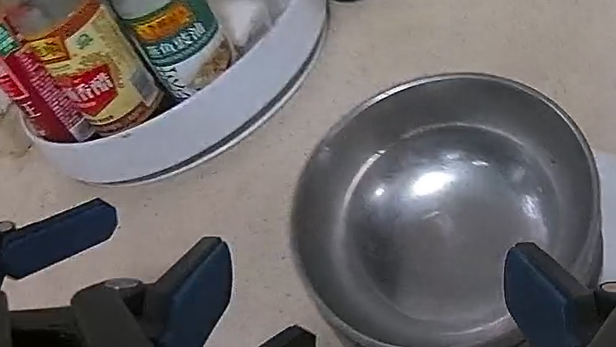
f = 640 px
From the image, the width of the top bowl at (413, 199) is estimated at ten centimetres.
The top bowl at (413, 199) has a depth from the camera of twenty-four centimetres.
